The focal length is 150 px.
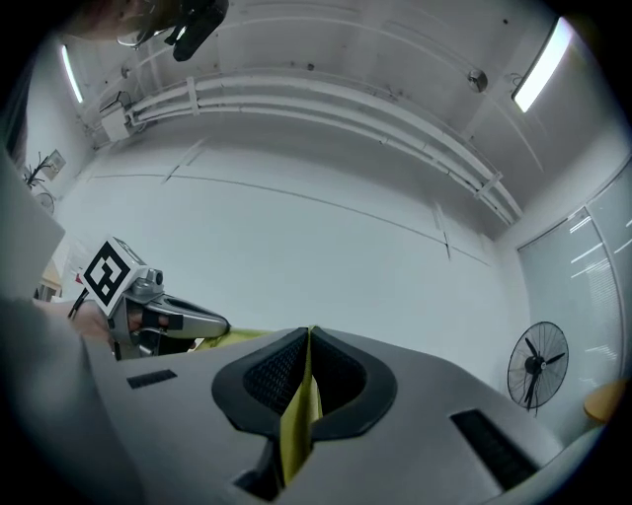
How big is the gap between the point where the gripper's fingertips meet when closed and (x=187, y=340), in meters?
0.169

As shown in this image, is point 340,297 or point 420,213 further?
point 420,213

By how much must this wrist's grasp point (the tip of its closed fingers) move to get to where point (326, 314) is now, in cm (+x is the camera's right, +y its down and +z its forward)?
(5.7, 24.2, 57.2)

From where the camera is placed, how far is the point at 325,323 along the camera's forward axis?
66.1cm

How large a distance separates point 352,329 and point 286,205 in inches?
31.00

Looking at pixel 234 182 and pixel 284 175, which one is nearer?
pixel 234 182

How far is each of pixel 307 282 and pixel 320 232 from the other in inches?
11.95

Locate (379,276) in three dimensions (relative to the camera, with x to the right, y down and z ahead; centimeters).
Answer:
(36.5, 14.0, 80.9)

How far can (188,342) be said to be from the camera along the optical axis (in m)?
0.140

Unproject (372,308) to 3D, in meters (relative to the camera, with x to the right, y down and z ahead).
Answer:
(0.298, 0.293, 0.727)

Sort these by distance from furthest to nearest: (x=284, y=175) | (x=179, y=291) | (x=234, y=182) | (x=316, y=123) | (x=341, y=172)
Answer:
(x=316, y=123), (x=341, y=172), (x=284, y=175), (x=234, y=182), (x=179, y=291)

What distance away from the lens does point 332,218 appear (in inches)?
35.98

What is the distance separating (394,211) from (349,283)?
71.0cm

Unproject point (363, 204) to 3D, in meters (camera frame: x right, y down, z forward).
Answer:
(0.342, -0.339, 1.009)

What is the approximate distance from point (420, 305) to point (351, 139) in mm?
1829

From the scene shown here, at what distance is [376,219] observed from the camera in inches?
38.65

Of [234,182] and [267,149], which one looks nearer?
[234,182]

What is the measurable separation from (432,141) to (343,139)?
3.153 feet

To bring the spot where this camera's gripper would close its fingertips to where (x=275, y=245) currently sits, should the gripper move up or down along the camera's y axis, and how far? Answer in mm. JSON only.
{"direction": "up", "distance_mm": 91}

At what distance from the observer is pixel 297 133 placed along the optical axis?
4.489ft

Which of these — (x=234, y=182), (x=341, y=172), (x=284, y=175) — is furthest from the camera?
(x=341, y=172)

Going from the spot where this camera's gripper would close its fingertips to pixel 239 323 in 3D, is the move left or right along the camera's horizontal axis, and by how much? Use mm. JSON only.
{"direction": "left", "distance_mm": 334}

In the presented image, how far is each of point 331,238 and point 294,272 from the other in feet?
0.960

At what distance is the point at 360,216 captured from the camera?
37.96 inches

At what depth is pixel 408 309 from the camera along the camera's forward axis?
753mm

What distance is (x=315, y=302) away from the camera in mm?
694

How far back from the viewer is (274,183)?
946 millimetres
